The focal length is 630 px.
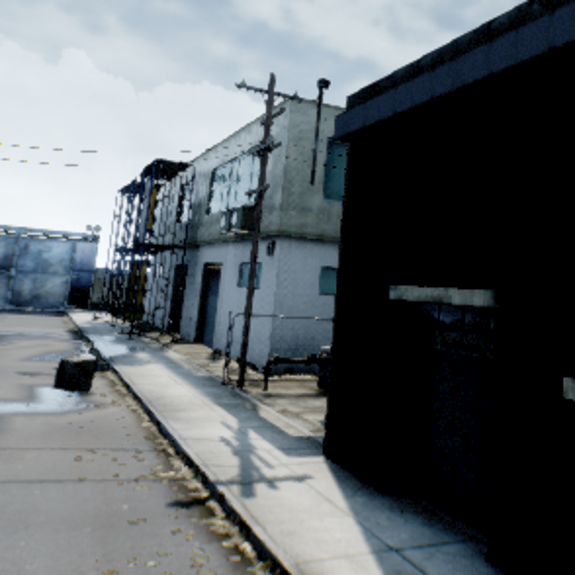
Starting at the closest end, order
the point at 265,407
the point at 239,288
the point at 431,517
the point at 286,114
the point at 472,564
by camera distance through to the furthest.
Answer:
the point at 472,564 → the point at 431,517 → the point at 265,407 → the point at 286,114 → the point at 239,288

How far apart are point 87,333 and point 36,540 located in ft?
86.1

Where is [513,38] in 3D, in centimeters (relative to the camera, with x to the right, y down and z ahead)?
(234, -258, 595)

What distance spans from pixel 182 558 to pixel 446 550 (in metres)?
3.27

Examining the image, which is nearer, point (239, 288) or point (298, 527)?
point (298, 527)

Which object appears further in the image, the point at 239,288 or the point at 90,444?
the point at 239,288

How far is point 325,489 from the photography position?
1064 centimetres

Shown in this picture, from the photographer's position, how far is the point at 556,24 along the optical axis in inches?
212

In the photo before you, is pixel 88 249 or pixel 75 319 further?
pixel 88 249

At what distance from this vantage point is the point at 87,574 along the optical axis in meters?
7.94

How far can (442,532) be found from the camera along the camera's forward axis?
9027mm

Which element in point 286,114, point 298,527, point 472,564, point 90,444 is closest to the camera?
point 472,564

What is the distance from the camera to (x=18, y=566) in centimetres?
808

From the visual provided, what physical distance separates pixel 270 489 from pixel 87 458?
152 inches

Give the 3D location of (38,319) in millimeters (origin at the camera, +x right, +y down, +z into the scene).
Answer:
(-15788, 1617, 43262)

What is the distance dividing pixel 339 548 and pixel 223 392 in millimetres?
11020

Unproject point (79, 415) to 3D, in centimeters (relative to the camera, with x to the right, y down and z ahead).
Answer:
(-474, 280, 1595)

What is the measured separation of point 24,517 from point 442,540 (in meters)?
5.62

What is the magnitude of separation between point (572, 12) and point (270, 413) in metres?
12.8

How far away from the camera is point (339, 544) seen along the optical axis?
850cm

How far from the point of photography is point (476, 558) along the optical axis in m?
8.24

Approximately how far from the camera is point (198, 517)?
981 centimetres

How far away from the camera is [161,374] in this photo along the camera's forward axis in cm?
2174
